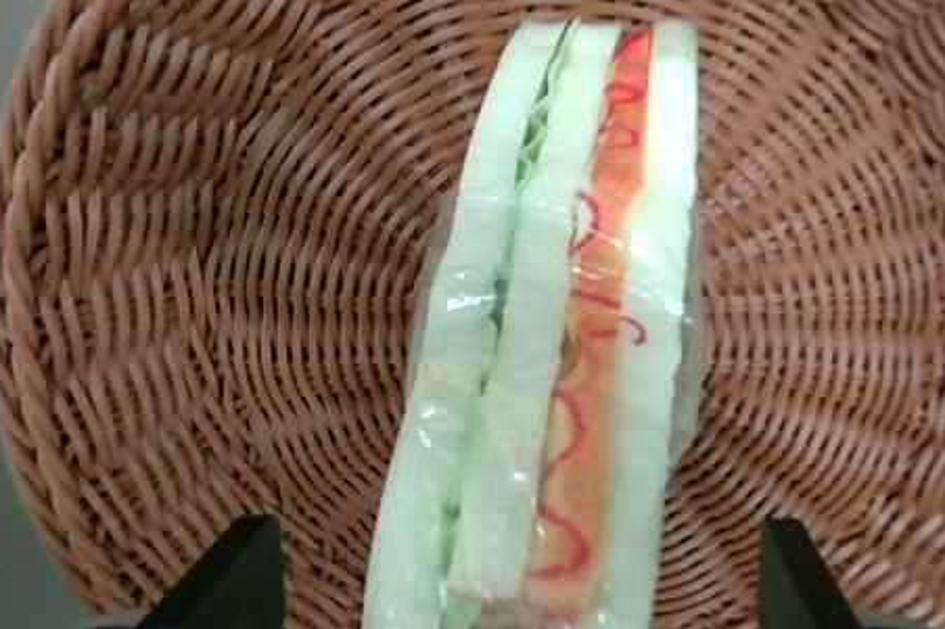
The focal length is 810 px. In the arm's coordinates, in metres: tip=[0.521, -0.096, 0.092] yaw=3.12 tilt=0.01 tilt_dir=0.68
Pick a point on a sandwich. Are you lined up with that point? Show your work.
Sandwich: at (540, 389)
Spot straight below the gripper: (526, 533)
Error right in the picture ≈ 0.004 m
Error up in the picture ≈ 0.034 m
Picture right, in the arm's axes = (cos(yaw), sin(yaw)) = (cos(3.12), sin(3.12)) = (-1.000, 0.022)
Picture up, in the arm's axes = (-sin(yaw), cos(yaw)) = (-0.022, -1.000)
Move = error right × picture right + error up × picture up = 0.004 × (-1.000, 0.022) + 0.034 × (-0.022, -1.000) = (-0.005, -0.034) m
New position = tip + move = (0.521, -0.096) + (-0.005, -0.034) = (0.516, -0.130) m
Distance to move = √((-0.005)² + (-0.034)²) = 0.034 m
Lined up (within 0.02 m)? 0.034 ≥ 0.02, so no
